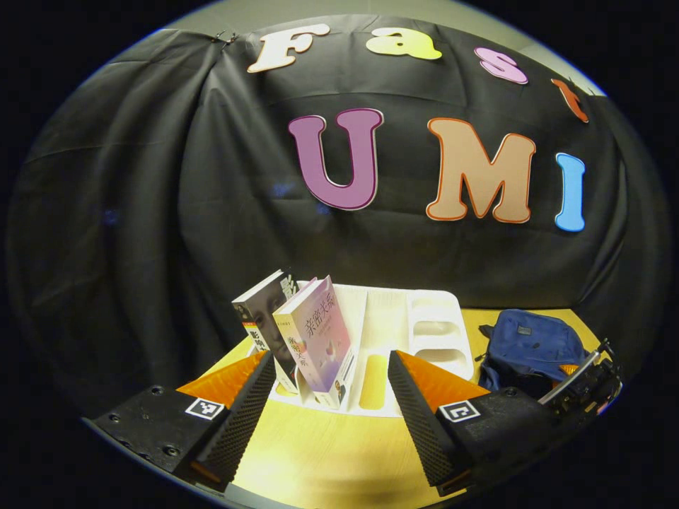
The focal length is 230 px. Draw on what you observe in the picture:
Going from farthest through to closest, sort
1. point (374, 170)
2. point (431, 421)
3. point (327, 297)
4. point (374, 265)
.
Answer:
1. point (374, 265)
2. point (374, 170)
3. point (327, 297)
4. point (431, 421)

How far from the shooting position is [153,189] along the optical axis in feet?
1.45

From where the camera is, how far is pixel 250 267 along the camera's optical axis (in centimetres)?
68.2

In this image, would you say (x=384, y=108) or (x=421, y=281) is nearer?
(x=384, y=108)

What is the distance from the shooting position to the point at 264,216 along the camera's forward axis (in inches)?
25.21

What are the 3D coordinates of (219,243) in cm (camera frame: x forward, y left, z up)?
(62.3, 36.6, 4.0)

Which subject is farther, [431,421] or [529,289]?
[529,289]

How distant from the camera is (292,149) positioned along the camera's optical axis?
551 millimetres

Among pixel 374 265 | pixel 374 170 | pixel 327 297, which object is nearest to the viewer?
pixel 327 297

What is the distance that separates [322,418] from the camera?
1.006 feet

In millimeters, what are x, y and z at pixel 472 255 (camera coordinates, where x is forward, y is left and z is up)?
(554, -371, -1)

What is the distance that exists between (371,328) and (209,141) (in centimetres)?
73.9

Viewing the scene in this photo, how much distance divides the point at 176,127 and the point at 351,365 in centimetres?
87.4

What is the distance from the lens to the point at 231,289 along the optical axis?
0.68 metres

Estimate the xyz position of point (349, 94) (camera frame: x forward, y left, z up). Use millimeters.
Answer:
(440, -27, 464)

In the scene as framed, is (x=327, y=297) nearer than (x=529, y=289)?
Yes

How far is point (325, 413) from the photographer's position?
317 millimetres

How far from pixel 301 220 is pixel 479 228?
19.45 inches

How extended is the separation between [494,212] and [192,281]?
2.999 ft

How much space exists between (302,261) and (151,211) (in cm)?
49.3

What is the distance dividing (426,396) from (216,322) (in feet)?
2.63

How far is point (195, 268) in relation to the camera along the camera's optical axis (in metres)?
0.61

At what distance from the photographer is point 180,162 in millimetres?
509
